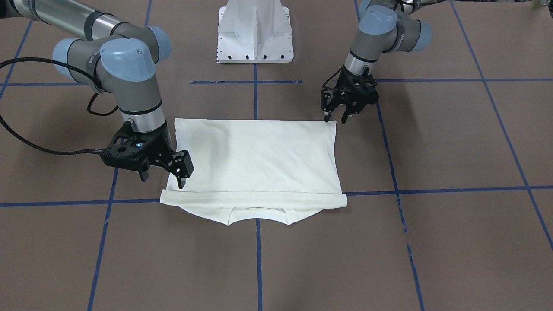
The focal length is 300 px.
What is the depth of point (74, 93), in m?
0.944
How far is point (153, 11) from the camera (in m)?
1.110
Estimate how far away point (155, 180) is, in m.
0.842
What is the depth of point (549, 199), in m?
0.868
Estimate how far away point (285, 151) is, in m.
0.876
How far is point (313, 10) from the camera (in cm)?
114.1
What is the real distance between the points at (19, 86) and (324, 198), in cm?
100.5
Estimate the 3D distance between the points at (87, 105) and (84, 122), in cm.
6.5
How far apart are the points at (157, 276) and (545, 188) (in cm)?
111.8
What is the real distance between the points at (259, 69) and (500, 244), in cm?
88.0
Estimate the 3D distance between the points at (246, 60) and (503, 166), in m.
0.880
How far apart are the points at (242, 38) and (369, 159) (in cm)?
60.0
